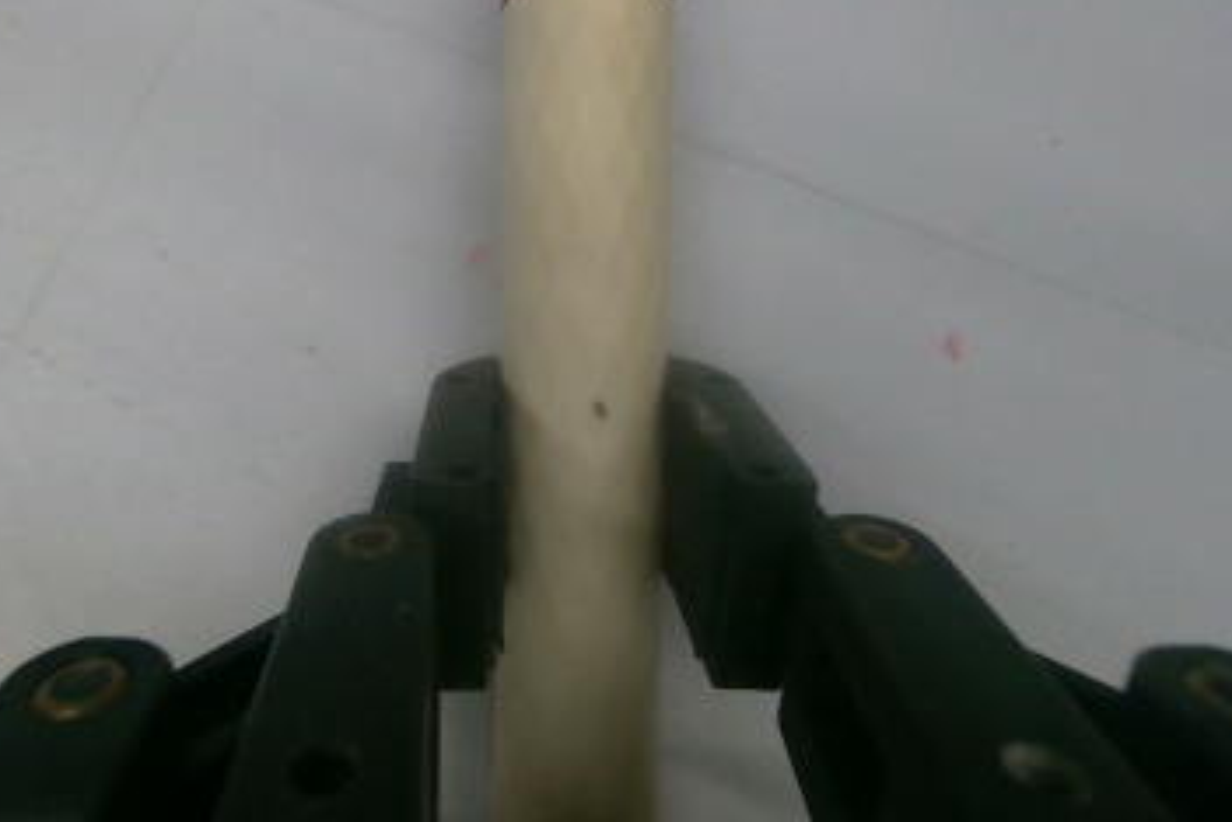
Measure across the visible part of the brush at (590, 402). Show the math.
Real size ≈ 1.7 cm
Edge pixels: (513, 401), (660, 403)
Size in the image = √((660 − 513)² + (403 − 401)²) = 147 px
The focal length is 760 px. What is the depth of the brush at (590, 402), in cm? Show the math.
Distance from the camera = focal length × real size ÷ size in the image = 760 × 1.7 ÷ 147 = 8.8 cm
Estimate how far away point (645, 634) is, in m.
0.089
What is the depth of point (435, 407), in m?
0.089
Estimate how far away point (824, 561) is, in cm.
6.9
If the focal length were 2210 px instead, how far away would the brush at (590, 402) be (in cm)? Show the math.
Distance from the camera = focal length × real size ÷ size in the image = 2210 × 1.7 ÷ 147 = 25.6 cm
